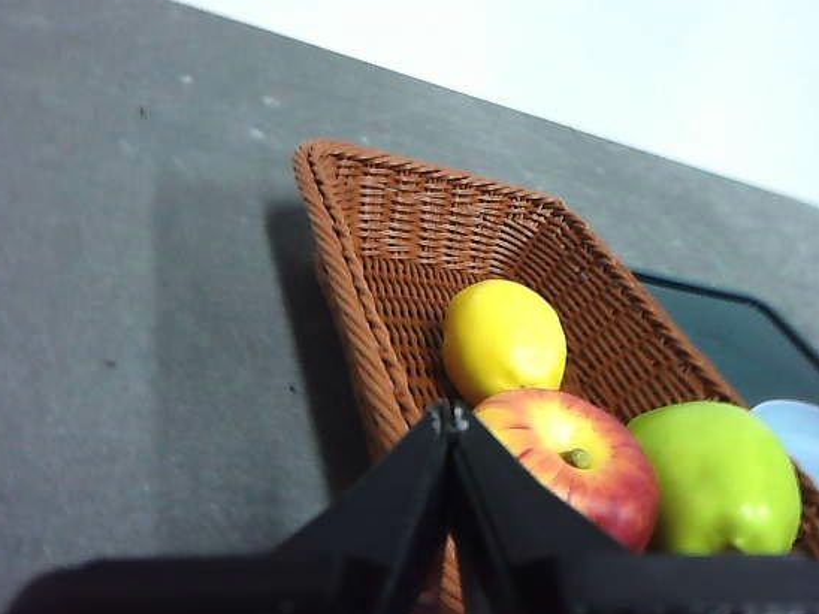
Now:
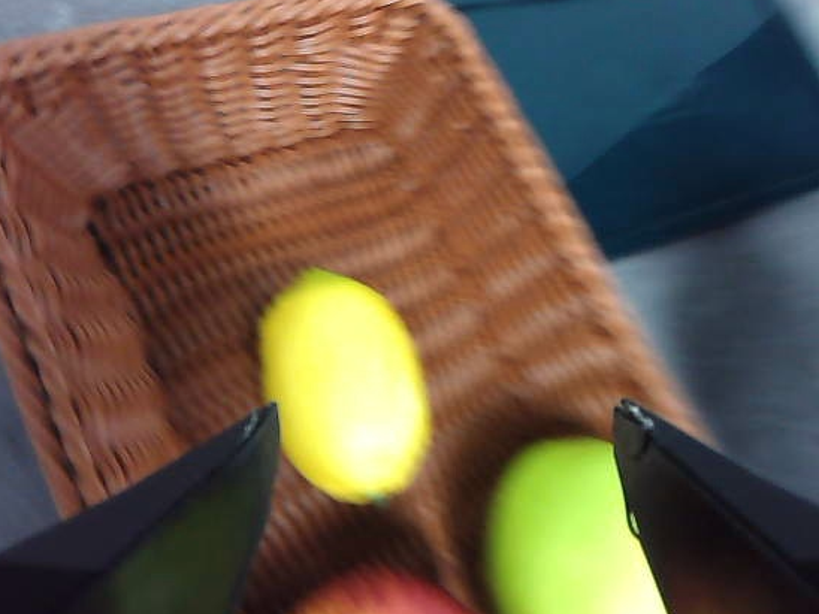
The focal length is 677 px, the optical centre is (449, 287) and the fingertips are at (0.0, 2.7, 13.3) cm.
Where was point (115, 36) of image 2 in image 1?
[386, 157]
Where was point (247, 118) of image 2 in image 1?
[437, 240]
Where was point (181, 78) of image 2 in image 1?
[412, 195]
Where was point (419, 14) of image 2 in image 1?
[552, 208]
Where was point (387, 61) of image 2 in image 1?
[527, 235]
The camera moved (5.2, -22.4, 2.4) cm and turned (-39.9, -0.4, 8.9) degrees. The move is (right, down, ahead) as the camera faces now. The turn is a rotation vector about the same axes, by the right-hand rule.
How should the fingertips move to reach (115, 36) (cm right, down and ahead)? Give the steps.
In image 1: (386, 157)
Lens distortion: small
Without the rotation = (386, 157) rotated by (39.9, 0.4, -8.9) degrees = (277, -516)
Parallax in y = -516 - 36 = -552 px
Pixels from centre = -516 - 287 = -803 px
Depth = (focal length · move down - pixels from centre · move ahead) / parallax = (677 · (-22.4) - (-803) · 2.4) / (-552) = (-15164.8 - (-1927.2)) / (-552) = -13237.6 / (-552) = 24.0 cm
Right of the camera = (x - centre x) · depth / focal length = (115 - 449) · 24.0 / 677 = -11.8 cm
Down from the camera = (y - centre y) · depth / focal length = (36 - 287) · 24.0 / 677 = -8.9 cm
From the fingertips = (right, down, depth) - fingertips = (-11.8, -8.9, 24.0) - (0.0, 2.7, 13.3) = (-11.8, -11.6, 10.7) cm
Between the fingers? no
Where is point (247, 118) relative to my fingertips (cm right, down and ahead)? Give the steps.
In image 1: (437, 240)
Lens distortion: small
Without the rotation = (437, 240) rotated by (39.9, 0.4, -8.9) degrees = (381, -357)
Parallax in y = -357 - 118 = -475 px
Pixels from centre = -357 - 287 = -644 px
Depth = (focal length · move down - pixels from centre · move ahead) / parallax = (677 · (-22.4) - (-644) · 2.4) / (-475) = (-15164.8 - (-1545.6)) / (-475) = -13619.2 / (-475) = 28.7 cm
Right of the camera = (x - centre x) · depth / focal length = (247 - 449) · 28.7 / 677 = -8.6 cm
Down from the camera = (y - centre y) · depth / focal length = (118 - 287) · 28.7 / 677 = -7.2 cm
From the fingertips = (right, down, depth) - fingertips = (-8.6, -7.2, 28.7) - (0.0, 2.7, 13.3) = (-8.6, -9.9, 15.4) cm
Between the fingers? no
